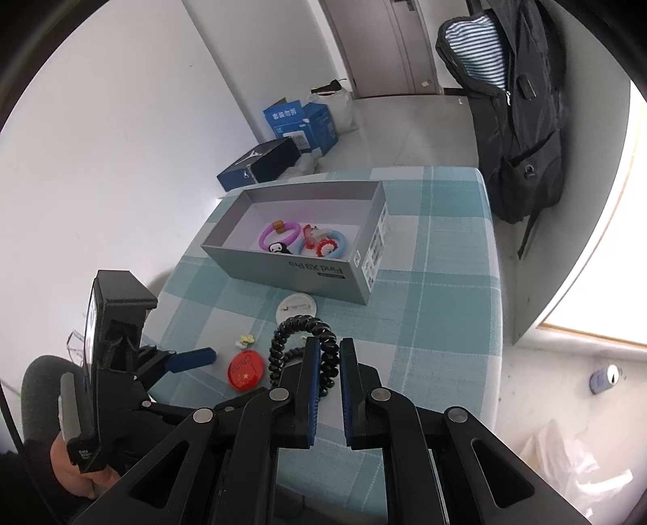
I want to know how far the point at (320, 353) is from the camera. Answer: 10 cm
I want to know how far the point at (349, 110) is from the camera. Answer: 133 cm
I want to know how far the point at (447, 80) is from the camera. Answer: 147 cm
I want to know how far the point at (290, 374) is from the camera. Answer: 9 cm
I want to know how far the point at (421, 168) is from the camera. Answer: 30 cm
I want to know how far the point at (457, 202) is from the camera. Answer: 25 cm
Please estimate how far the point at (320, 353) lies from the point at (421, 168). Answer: 30 cm
